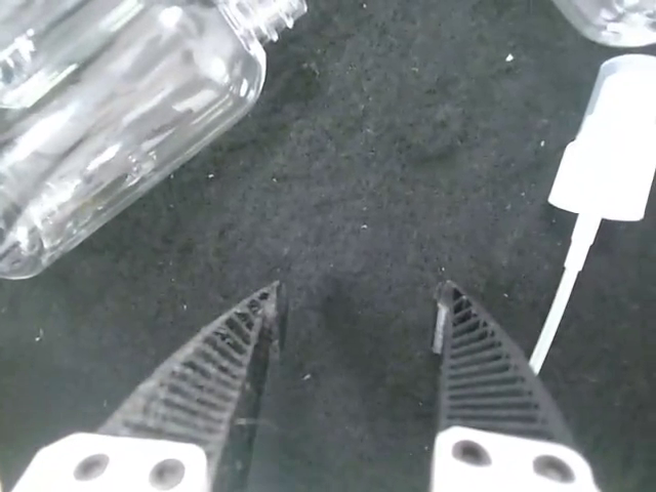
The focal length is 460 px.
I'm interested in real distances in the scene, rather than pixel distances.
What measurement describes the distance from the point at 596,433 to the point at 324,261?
3.93 inches

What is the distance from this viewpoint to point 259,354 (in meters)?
0.11

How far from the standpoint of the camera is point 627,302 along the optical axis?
0.457 ft

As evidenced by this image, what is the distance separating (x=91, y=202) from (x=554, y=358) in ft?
0.50

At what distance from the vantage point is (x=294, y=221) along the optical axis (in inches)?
5.70

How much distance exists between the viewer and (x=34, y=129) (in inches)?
5.62

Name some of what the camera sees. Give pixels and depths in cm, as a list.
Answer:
- bottle (112,113): 14.1 cm

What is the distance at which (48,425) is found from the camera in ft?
0.53

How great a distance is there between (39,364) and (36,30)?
107 millimetres

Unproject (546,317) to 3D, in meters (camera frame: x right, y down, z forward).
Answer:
(0.068, 0.023, 0.141)

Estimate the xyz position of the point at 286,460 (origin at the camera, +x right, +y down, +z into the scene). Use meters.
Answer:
(-0.012, 0.072, 0.154)

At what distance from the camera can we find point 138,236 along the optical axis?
150mm

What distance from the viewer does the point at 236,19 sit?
0.446 feet

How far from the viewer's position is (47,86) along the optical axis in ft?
0.46
